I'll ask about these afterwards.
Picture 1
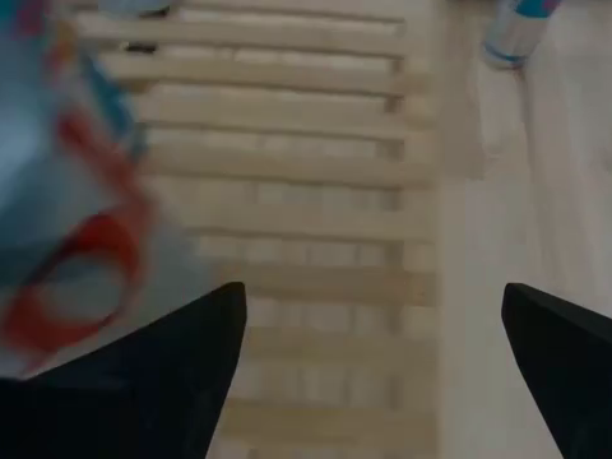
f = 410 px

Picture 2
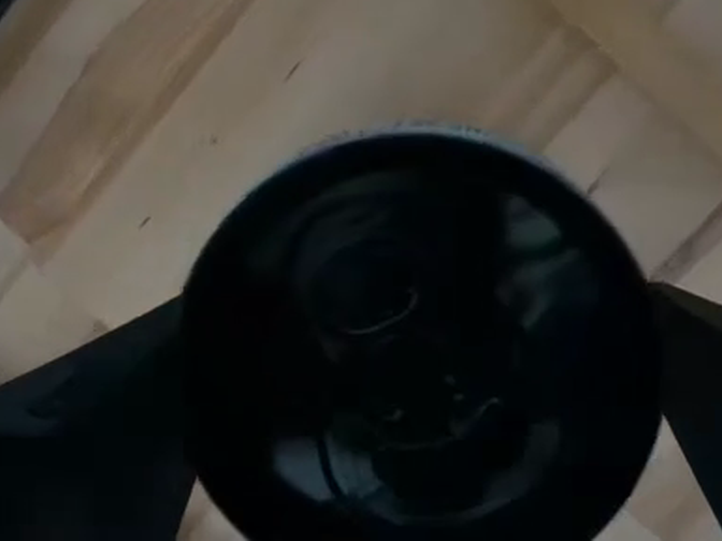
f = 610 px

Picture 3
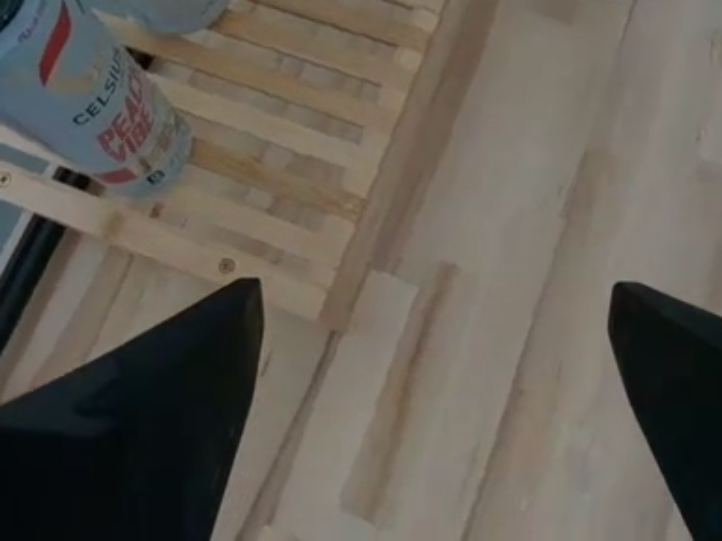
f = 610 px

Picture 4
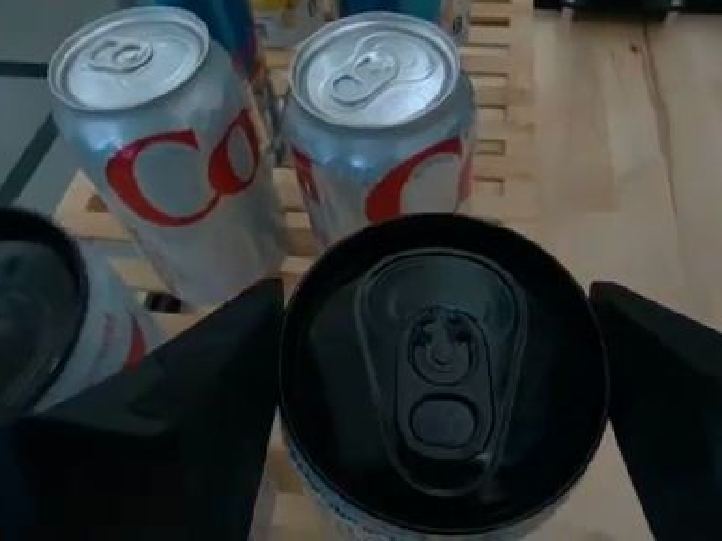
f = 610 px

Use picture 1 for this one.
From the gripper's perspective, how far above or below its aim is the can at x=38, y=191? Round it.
3cm up
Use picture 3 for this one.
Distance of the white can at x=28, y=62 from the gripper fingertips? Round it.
17cm
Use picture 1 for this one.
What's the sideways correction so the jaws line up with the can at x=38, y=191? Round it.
8cm to the left
